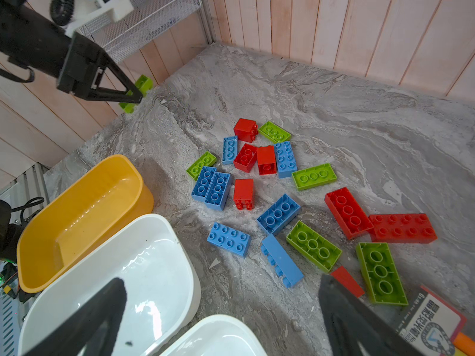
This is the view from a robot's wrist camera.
You're trying to reach the long green brick near (312, 177). Move left or right? Answer in JSON. Answer: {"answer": "right"}
What's the approach-axis offset to the long green brick near (312, 177) from the fingertips (millimeters)? Answer in JSON. Answer: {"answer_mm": 241}
